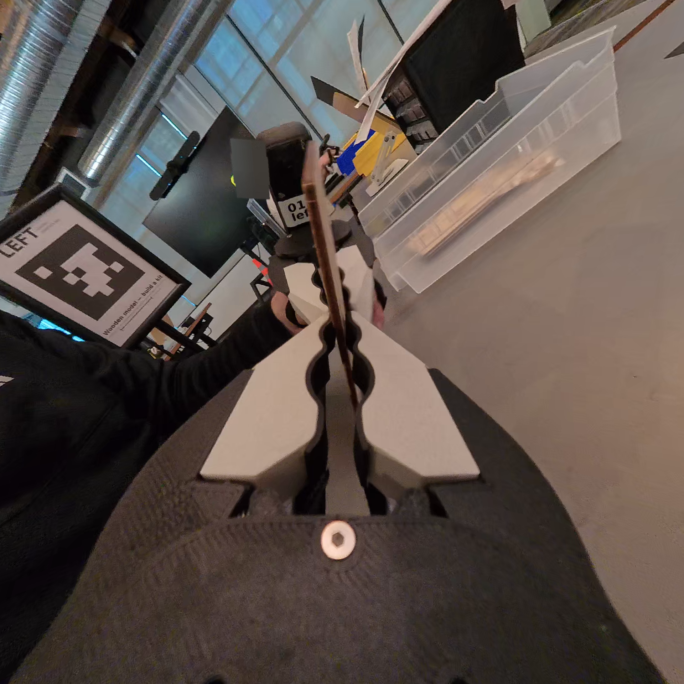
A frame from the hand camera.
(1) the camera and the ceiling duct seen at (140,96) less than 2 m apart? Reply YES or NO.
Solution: NO
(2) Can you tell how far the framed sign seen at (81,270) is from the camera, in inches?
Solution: It's 24.4 in away.
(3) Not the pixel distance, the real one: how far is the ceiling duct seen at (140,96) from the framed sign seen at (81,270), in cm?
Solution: roughly 431.4 cm
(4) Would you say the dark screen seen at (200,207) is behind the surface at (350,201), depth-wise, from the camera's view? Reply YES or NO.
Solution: YES
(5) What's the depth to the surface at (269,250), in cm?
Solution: Looks like 215.8 cm.
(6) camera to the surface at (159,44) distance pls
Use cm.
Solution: It's about 315.9 cm away.
